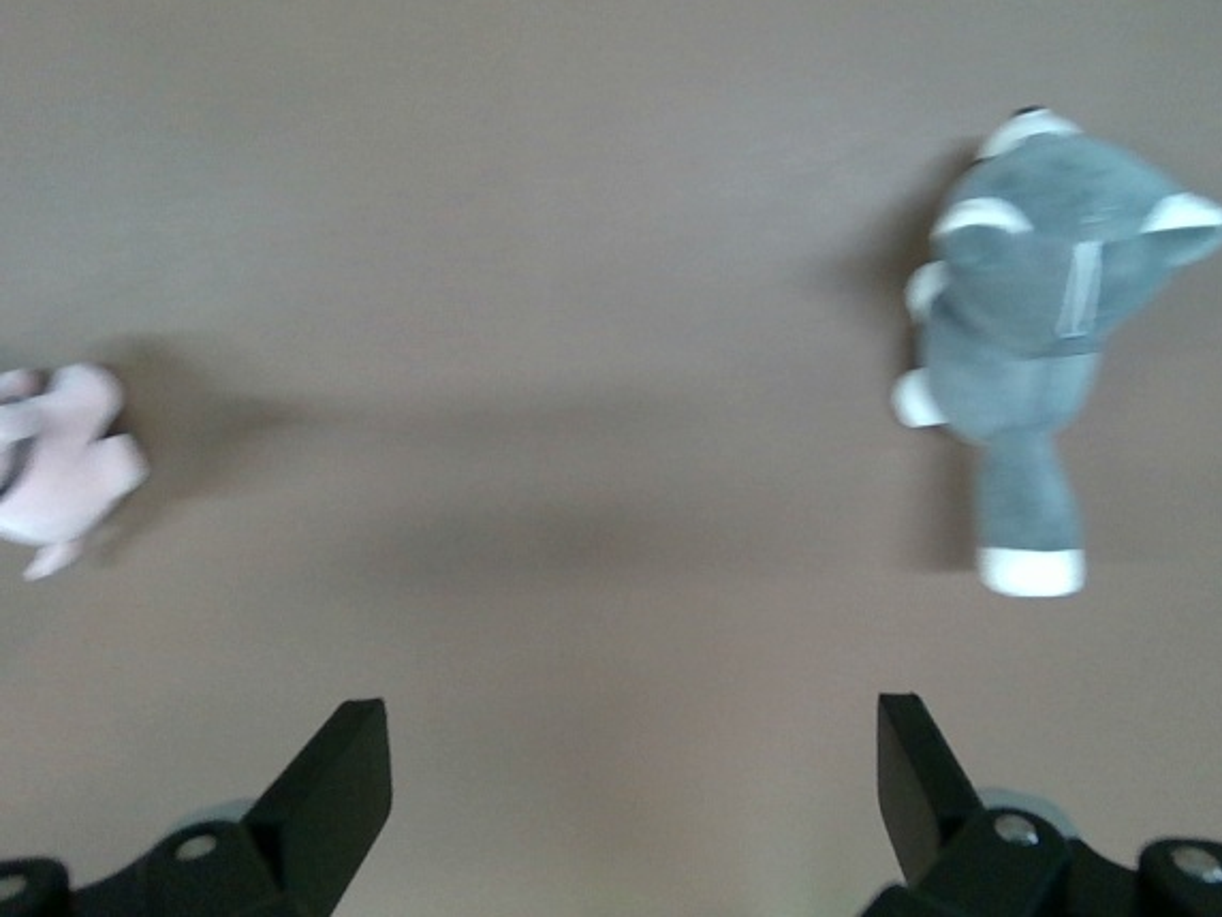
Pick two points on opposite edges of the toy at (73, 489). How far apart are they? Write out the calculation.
True span ≈ 13.7 cm
Edges: (73, 366), (73, 558)
Apparent span = 558 - 366 = 192 px
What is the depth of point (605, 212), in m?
0.551
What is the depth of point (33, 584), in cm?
60.8
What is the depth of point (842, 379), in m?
0.562
